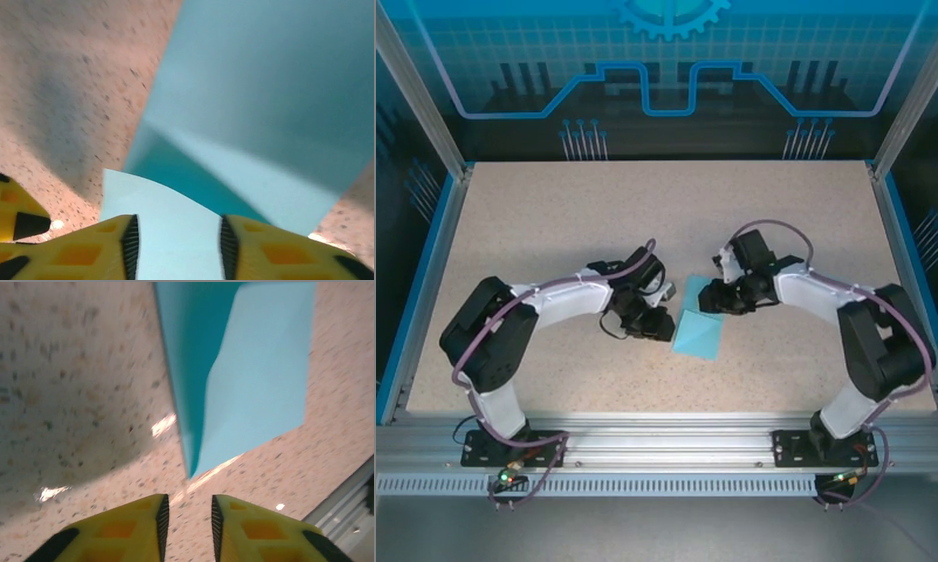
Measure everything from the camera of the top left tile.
Prompt: Is the gripper's aim off the paper at (277, 64) by no more than 0.03m? Answer yes or no.
Response: No.

Prompt: how far do I still have to push forward to be even with the paper at (277, 64)
Use m. Number only.
Response: 0.041

